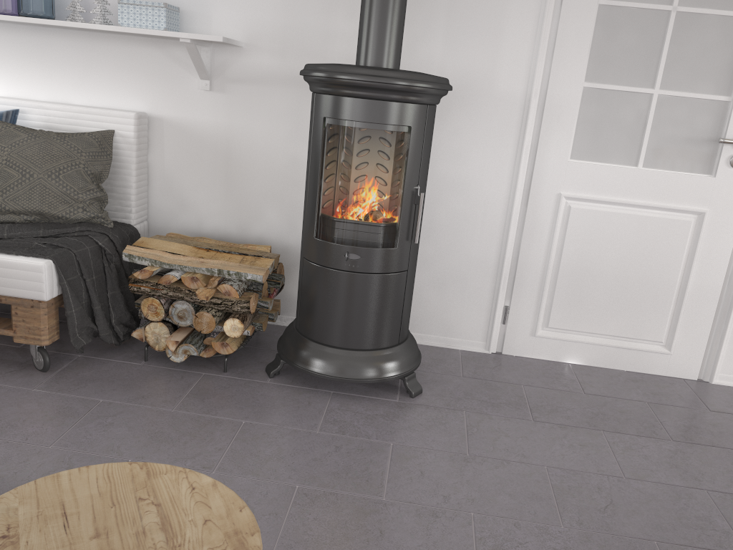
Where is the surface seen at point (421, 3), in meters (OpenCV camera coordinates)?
(0.22, -1.10, 2.58)

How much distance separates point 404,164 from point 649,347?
149 cm

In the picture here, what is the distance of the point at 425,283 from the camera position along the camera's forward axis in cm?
289

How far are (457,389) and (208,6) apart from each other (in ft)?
6.22

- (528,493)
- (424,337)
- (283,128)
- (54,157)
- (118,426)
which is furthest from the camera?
(424,337)

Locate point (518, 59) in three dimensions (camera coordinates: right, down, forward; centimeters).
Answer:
(62, -88, 259)

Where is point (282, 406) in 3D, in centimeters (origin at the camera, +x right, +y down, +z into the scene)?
(-30, 47, 227)

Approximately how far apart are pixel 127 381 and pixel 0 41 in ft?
5.51

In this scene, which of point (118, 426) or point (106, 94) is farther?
point (106, 94)

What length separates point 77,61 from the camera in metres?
2.80

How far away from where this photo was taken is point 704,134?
2.61 metres

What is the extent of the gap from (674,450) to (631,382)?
0.56 m

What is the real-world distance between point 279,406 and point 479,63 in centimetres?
159

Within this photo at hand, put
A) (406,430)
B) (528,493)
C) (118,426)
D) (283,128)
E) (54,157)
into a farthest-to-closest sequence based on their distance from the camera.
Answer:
(283,128) > (54,157) > (406,430) > (118,426) > (528,493)

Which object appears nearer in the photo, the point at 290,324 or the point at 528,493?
the point at 528,493

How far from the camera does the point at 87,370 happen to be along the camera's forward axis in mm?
2385

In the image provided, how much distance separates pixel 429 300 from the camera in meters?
2.91

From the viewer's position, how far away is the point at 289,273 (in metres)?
2.96

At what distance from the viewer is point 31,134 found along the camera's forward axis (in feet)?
8.38

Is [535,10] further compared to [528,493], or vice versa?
[535,10]

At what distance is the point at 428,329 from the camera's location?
2.95 metres

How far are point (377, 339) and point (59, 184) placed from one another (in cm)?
139

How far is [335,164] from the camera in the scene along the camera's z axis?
2212 mm
